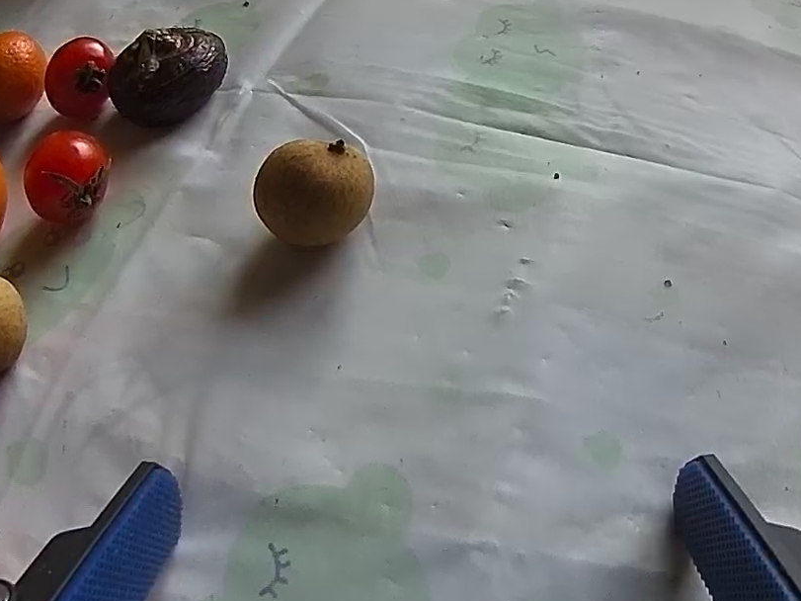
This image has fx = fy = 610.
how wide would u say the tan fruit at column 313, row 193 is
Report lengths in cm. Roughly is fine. 3 centimetres
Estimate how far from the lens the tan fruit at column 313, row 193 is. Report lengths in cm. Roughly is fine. 13 centimetres
